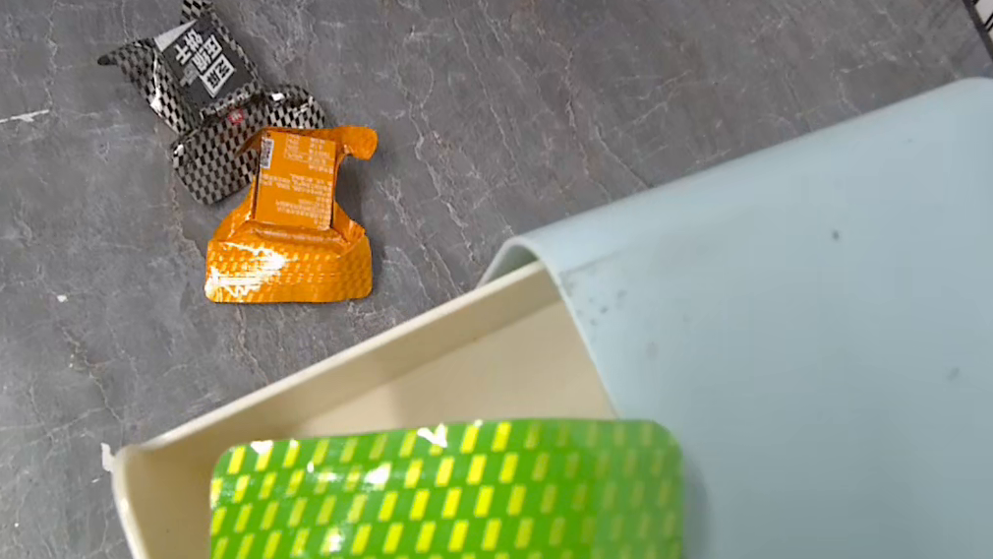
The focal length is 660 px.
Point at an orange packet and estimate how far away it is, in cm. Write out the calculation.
Position in the image: (285, 250)
Opposite edges: (288, 301), (294, 130)
Span in pixels = sqrt((294 - 288)^2 + (301 - 130)^2) = 171 px
Real span ≈ 7.0 cm
Depth = focal length * real span / span in pixels = 660 * 7.0 / 171 = 27.0 cm
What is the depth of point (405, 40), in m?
0.333
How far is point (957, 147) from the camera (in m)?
0.144
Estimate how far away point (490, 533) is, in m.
0.084
